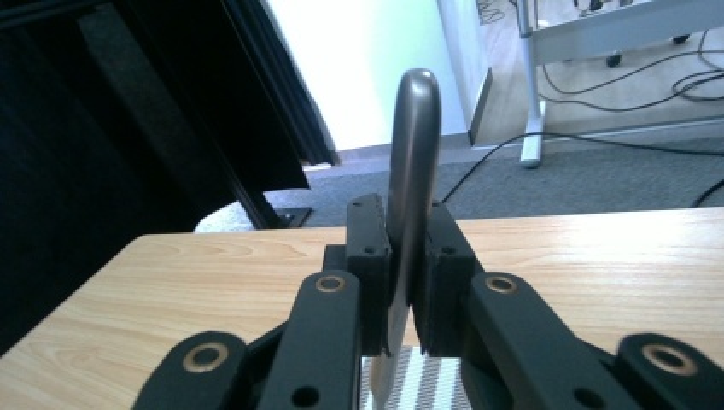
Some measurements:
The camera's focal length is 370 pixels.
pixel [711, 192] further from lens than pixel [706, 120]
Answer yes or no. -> No.
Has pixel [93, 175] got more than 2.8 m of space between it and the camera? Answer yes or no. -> No.
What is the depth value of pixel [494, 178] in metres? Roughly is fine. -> 1.4 m.
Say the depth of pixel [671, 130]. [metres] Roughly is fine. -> 1.3 m.
